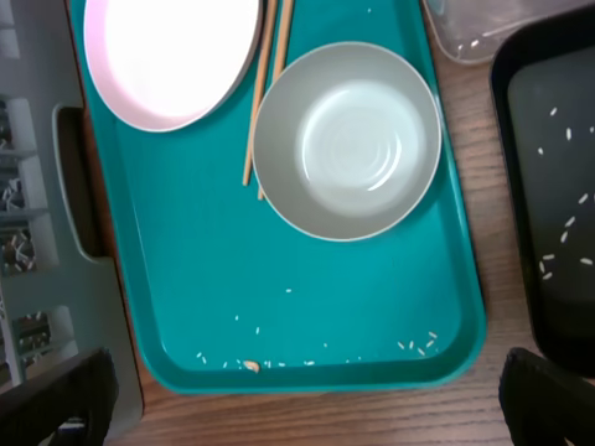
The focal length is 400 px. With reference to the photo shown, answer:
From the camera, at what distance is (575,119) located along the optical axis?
0.228 metres

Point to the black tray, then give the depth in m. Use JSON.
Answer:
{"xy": [521, 186], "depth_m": 0.243}

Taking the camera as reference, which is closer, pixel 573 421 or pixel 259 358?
pixel 573 421

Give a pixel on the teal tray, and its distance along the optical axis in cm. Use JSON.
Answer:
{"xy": [322, 322], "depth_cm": 30.8}

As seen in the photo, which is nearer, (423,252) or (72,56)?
(423,252)

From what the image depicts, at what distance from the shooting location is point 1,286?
31.8cm

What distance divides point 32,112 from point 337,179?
284 mm

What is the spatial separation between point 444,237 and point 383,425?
149mm

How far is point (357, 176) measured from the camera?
0.283m

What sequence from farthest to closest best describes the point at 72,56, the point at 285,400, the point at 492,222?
the point at 72,56
the point at 285,400
the point at 492,222

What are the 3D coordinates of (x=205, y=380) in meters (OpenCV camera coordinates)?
(-0.080, 0.138, 0.354)

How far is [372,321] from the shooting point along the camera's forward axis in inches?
11.46

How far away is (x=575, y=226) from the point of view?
232 mm

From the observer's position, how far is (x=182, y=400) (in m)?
0.383

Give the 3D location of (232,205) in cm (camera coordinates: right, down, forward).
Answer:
(-5.3, -1.5, 33.4)

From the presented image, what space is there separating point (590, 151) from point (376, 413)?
226 mm

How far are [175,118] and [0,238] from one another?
0.171 meters

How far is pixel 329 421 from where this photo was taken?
317 millimetres

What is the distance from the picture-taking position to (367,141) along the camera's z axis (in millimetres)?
279
